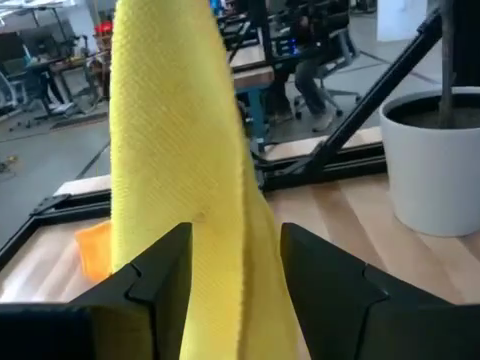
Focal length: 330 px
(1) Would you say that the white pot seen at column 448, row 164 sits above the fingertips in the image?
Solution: Yes
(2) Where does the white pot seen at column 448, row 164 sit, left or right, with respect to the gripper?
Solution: Right
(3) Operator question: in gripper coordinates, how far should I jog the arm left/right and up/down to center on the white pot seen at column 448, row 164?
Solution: 0.22 m right; 0.04 m down
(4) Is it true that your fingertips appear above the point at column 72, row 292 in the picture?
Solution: Yes
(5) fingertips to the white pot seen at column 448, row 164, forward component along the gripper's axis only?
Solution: 0.21 m
